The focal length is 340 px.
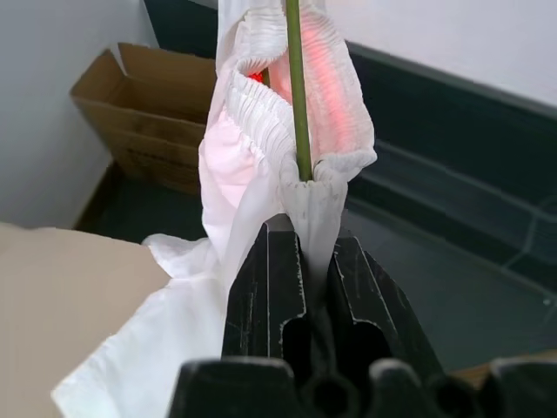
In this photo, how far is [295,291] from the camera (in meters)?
0.06

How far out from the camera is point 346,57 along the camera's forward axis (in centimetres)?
12.8

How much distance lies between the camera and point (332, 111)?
12.1 cm

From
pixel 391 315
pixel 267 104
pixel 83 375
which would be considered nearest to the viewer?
pixel 391 315

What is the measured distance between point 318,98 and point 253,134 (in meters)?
0.03

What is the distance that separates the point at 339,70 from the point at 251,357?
0.345 ft

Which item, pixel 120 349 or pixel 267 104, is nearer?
pixel 267 104

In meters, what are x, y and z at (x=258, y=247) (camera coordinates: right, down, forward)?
(-0.004, 0.008, 0.070)

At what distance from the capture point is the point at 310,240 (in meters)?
0.07

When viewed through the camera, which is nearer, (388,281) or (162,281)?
(388,281)

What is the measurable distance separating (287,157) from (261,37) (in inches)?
2.63

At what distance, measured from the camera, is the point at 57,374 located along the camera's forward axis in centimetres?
27.2

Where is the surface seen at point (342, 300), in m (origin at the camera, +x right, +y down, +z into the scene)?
(0.012, 0.017, 0.063)

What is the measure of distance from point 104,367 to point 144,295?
63 mm

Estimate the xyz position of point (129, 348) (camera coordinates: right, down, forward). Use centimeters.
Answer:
(-12.1, 11.6, 28.0)

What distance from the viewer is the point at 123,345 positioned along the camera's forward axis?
0.28m

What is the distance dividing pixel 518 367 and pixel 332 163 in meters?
0.05

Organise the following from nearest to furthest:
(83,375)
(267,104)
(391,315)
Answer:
(391,315)
(267,104)
(83,375)

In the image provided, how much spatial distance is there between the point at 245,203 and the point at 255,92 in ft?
0.13

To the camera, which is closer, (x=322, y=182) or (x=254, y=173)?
(x=322, y=182)

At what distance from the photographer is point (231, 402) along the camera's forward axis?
0.05m

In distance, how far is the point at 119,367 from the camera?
27.2cm

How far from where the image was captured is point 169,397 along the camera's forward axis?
258 millimetres
